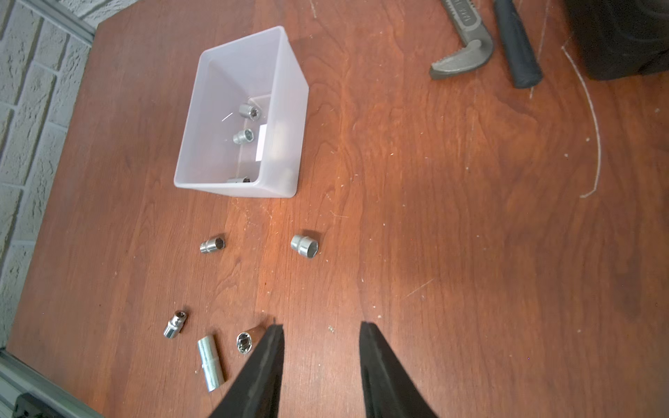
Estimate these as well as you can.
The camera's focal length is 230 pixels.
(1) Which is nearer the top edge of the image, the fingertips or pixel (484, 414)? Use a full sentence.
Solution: The fingertips are nearer the top of the image than pixel (484, 414).
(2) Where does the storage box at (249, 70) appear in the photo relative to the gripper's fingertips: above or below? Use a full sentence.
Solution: In the photo, the storage box at (249, 70) is above the gripper's fingertips.
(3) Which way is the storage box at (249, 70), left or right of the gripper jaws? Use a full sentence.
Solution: Relative to the gripper, the storage box at (249, 70) is on the left.
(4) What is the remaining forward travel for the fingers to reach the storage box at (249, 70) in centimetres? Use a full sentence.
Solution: Along the gripper's pointing direction, the storage box at (249, 70) lies ahead of the fingertips by 24.9cm.
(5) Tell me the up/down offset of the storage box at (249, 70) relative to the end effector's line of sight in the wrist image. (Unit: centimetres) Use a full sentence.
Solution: In the wrist camera image, the vertical offset of the storage box at (249, 70) from the gripper's pointing line is 9.7cm up.
